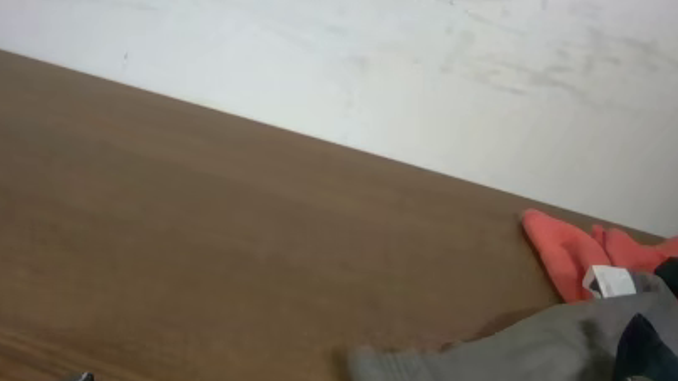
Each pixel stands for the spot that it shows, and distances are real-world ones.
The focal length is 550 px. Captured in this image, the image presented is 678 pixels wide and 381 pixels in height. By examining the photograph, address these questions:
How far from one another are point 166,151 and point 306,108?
0.170 meters

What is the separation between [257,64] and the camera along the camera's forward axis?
0.615 metres

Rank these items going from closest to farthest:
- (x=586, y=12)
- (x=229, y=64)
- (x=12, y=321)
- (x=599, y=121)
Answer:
(x=12, y=321)
(x=586, y=12)
(x=599, y=121)
(x=229, y=64)

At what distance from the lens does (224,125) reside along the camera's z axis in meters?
0.615

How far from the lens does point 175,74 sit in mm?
636

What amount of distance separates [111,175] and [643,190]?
1.816 ft

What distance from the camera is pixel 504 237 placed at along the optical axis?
1.731 ft

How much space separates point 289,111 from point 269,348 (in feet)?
1.152

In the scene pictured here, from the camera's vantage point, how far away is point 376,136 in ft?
2.056

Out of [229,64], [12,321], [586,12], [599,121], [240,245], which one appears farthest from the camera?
[229,64]

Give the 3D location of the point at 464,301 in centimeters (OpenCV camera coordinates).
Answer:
(9.8, 8.7, 42.1)

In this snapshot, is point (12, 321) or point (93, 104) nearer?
point (12, 321)

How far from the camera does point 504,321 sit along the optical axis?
0.410 m

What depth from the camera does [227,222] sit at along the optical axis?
1.472 feet

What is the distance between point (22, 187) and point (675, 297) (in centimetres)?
52.5

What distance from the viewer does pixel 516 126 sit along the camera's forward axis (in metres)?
0.595

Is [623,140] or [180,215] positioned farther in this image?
[623,140]

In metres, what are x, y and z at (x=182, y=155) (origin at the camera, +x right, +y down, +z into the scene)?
(-0.150, -0.034, 0.531)

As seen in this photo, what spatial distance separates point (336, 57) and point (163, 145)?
205 mm

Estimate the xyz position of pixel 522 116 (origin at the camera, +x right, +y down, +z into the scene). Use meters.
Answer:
(0.201, -0.080, 0.589)

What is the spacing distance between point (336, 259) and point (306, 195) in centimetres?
10.0

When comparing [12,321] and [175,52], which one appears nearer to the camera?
[12,321]

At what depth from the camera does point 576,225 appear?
1.925 feet
